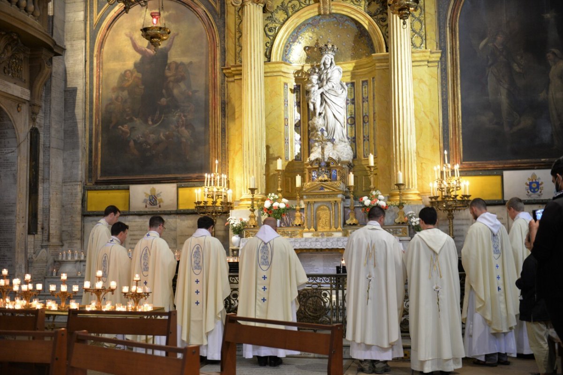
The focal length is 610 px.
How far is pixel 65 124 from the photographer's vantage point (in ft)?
51.2

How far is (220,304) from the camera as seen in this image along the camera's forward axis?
823 cm

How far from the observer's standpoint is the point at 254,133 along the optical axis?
14.1m

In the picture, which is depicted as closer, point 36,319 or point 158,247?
point 36,319

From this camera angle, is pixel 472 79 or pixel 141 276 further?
pixel 472 79

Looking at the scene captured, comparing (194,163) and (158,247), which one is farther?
(194,163)

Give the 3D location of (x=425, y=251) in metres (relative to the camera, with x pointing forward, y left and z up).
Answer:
(7.32, -1.72, -0.77)

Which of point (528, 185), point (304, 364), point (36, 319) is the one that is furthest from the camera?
point (528, 185)

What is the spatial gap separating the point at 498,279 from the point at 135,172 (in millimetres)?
9985

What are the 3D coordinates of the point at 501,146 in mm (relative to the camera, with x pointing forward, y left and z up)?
(13625, -4896, 907)

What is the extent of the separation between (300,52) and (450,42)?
3.62m

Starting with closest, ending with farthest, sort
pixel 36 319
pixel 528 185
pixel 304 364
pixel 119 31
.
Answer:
1. pixel 36 319
2. pixel 304 364
3. pixel 528 185
4. pixel 119 31

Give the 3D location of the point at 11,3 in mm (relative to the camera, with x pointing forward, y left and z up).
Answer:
(13359, 5874, 4018)

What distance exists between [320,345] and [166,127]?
11.5 metres

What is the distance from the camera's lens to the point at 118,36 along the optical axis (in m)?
15.8

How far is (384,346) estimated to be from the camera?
7.18 m

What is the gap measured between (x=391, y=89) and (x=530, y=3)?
366 centimetres

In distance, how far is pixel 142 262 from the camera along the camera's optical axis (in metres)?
8.57

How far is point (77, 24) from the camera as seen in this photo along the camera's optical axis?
626 inches

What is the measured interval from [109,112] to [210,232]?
8.09m

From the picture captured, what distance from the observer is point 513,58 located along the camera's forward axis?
44.9 feet

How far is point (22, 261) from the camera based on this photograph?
13.9m

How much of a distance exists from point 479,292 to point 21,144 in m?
11.0
